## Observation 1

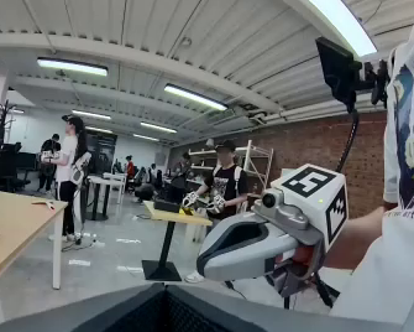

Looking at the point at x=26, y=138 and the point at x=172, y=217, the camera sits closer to the point at x=172, y=217.
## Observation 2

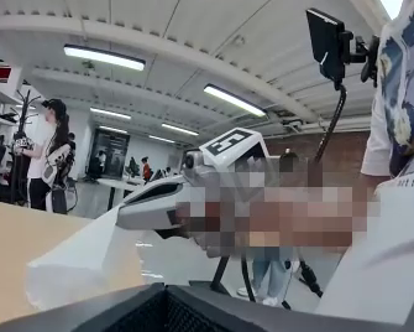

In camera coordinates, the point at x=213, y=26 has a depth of 201 cm.
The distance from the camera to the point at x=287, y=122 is 376 cm.
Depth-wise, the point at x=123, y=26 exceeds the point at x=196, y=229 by 181 cm.
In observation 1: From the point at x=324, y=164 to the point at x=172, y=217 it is 252 cm.
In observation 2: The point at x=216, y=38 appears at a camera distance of 222 cm.
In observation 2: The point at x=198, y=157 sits 24 cm from the camera.
